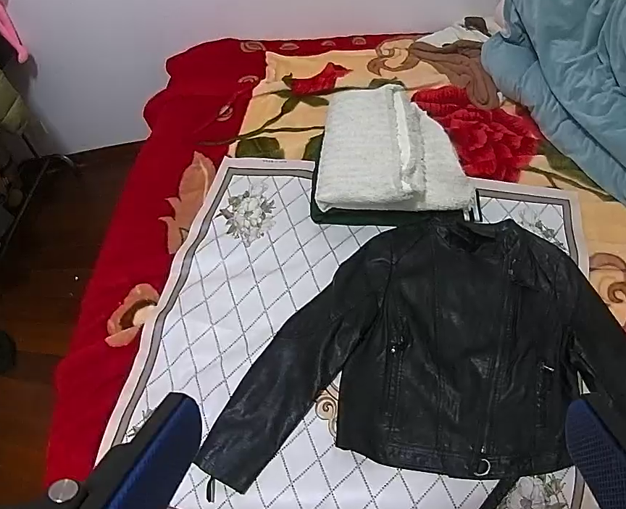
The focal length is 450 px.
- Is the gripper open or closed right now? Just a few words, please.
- Open
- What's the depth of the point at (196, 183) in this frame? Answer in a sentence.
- The point at (196, 183) lies at roughly 106.9 centimetres from the camera.
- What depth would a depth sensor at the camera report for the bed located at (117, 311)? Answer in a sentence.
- The estimated depth of the bed located at (117, 311) from the camera is 88.3 centimetres.
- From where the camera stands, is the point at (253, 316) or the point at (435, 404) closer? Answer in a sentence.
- Comparing how far the point at (253, 316) and the point at (435, 404) are from the camera, the nearer is the point at (435, 404).
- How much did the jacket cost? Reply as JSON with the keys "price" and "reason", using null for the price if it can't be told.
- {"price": null, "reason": "The photo doesn't show what the jacket cost."}
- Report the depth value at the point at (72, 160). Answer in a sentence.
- In camera coordinates, the point at (72, 160) has a depth of 186.7 centimetres.
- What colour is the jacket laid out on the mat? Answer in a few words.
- Black
